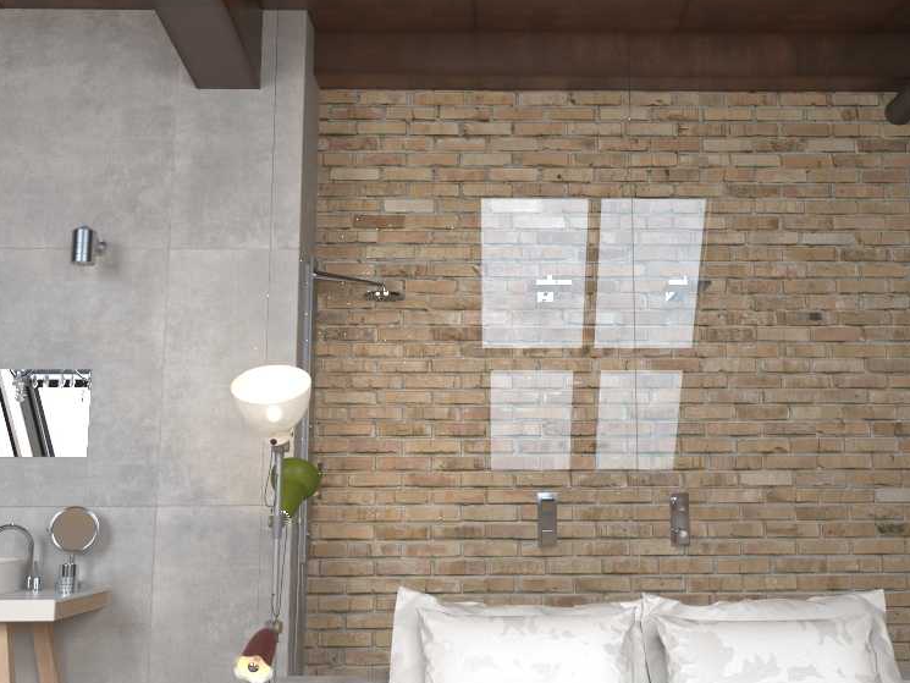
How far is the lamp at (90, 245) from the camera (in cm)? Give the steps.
Opposite edges: (86, 226), (86, 265)
Real size ≈ 17.2 cm
Size in pixels = 265 − 226 = 39 px
Focal length ≈ 1080 px
Distance = focal length × real size / size in pixels = 1080 × 17.2 / 39 = 476.3 cm
